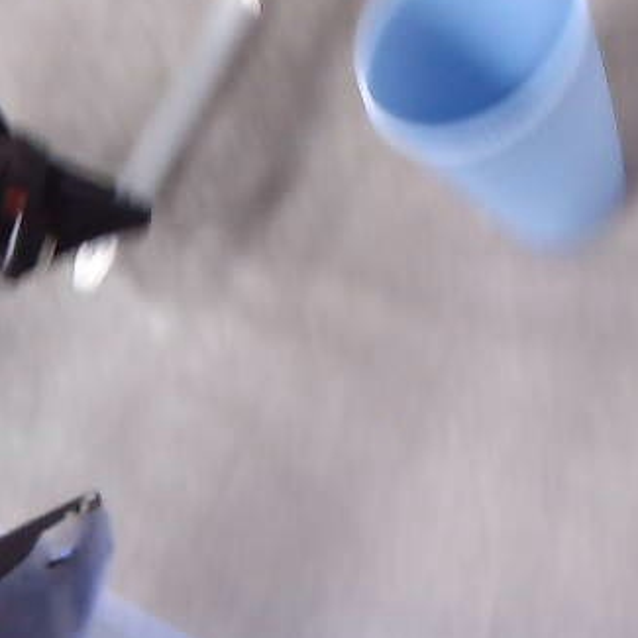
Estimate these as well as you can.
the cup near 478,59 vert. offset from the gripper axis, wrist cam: Up by 0.051 metres
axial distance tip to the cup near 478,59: 0.258 metres
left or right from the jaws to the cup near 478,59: Right
